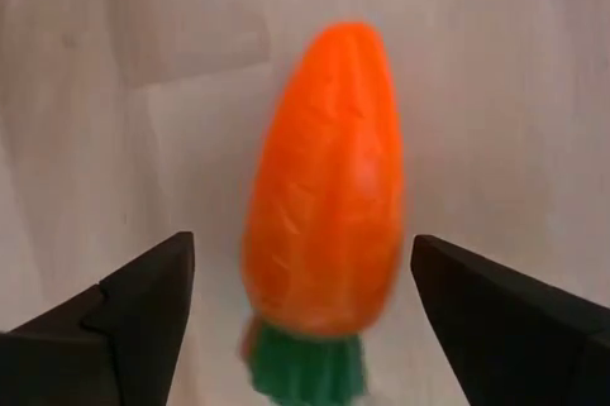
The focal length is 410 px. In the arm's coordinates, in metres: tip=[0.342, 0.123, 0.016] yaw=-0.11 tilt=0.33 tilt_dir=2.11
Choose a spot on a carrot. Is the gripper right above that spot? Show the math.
Carrot: pixel (325, 232)
Going straight down, the gripper lands at: (297, 250)
Gap right in the image ≈ 0.008 m
Gap up in the image ≈ 0.009 m
Image right, in the arm's axes = (cos(yaw), sin(yaw)) = (cos(-0.11), sin(-0.11)) = (0.994, -0.110)
Image up, in the arm's axes = (-sin(yaw), cos(yaw)) = (0.110, 0.994)
Move = gap right × image right + gap up × image up = 0.008 × (0.994, -0.110) + 0.009 × (0.110, 0.994) = (0.009, 0.008) m
Goal = tip + move = (0.342, 0.123) + (0.009, 0.008) = (0.351, 0.131) m
Length of the move = √(0.009² + 0.008²) = 0.012 m
Lined up (within 0.02 m)? 0.012 < 0.02, so yes
